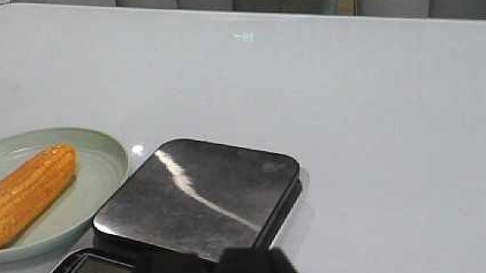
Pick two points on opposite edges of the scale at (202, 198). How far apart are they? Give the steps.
Physical span ≈ 20.6 cm
Edge pixels: (60, 261), (296, 162)
Apparent span = √((296 − 60)² + (261 − 162)²) = 256 px
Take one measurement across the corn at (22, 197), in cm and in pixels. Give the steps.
Physical span ≈ 4.4 cm
Edge pixels: (5, 178), (38, 215)
Apparent span = √((38 − 5)² + (215 − 178)²) = 50 px
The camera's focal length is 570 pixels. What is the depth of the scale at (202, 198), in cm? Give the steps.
Distance from the camera = focal length × physical span / apparent span = 570 × 20.6 / 256 = 45.9 cm
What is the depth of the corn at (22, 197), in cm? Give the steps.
Distance from the camera = focal length × physical span / apparent span = 570 × 4.4 / 50 = 50.2 cm
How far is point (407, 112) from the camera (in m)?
0.602
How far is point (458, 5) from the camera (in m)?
1.054
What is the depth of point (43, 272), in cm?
45.8
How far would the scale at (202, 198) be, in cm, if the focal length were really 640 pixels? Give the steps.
Distance from the camera = focal length × physical span / apparent span = 640 × 20.6 / 256 = 51.5 cm
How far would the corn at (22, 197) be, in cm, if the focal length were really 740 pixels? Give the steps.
Distance from the camera = focal length × physical span / apparent span = 740 × 4.4 / 50 = 65.1 cm
